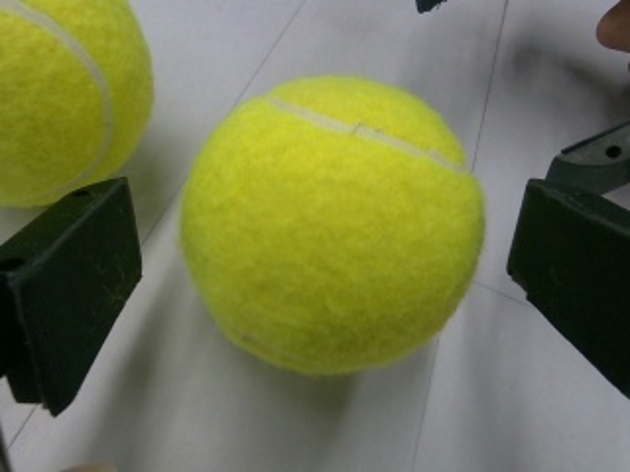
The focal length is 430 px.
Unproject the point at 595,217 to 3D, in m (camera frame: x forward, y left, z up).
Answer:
(0.072, -0.046, 0.003)

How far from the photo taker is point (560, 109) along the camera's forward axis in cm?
20.3

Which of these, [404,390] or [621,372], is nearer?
[621,372]

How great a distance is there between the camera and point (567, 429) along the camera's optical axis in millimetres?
128

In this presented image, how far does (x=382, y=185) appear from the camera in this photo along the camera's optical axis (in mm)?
71

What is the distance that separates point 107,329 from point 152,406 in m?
0.035

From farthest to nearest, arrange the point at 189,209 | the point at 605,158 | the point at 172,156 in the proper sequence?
the point at 172,156, the point at 605,158, the point at 189,209

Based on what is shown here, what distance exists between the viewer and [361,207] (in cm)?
7.0

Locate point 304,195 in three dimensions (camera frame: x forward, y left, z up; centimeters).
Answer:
(7.0, 0.2, 0.7)

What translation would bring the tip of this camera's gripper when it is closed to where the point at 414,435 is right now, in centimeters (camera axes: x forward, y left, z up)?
(0.4, -2.2, -5.2)

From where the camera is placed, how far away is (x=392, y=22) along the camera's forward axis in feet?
0.679

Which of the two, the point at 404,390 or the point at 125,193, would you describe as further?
the point at 404,390

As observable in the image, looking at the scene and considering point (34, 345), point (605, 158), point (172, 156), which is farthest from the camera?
point (172, 156)

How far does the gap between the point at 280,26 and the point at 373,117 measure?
0.132m

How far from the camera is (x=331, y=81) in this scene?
0.086m

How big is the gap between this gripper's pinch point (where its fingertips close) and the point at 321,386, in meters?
0.039

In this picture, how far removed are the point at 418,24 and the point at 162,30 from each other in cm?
12.2

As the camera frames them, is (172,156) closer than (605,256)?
No

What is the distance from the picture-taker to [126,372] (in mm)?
106

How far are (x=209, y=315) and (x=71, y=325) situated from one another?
5.2 cm

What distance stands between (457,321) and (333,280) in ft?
0.263

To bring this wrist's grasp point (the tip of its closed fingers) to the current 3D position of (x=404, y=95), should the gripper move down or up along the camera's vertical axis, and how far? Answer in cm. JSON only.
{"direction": "up", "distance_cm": 3.1}

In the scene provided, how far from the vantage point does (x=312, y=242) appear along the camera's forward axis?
0.070 meters

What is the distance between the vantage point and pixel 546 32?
0.235 metres

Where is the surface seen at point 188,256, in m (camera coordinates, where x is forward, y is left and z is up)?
(0.085, 0.026, -0.004)

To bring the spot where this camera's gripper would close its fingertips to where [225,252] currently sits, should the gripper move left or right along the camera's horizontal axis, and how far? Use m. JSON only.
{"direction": "left", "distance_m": 0.021}

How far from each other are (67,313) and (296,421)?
6.6 cm
